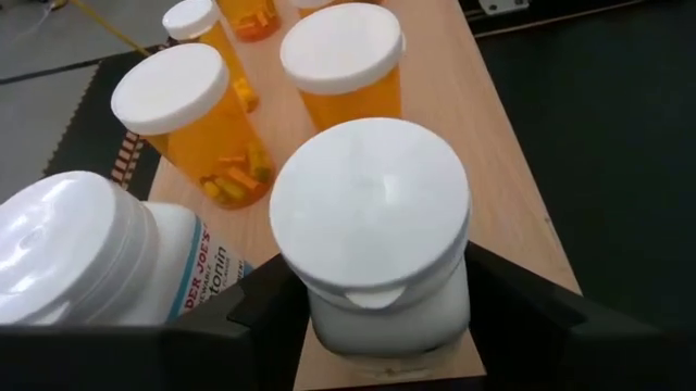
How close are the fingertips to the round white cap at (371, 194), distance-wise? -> 0.045 metres.
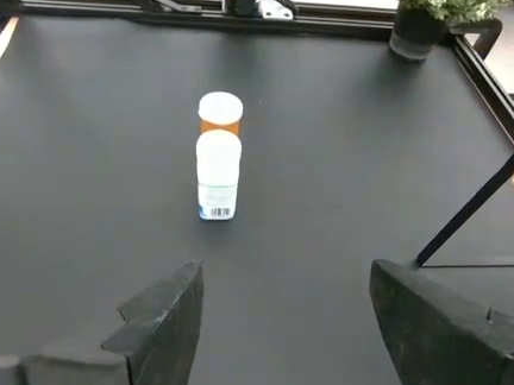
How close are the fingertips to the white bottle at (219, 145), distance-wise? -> 0.246 metres.
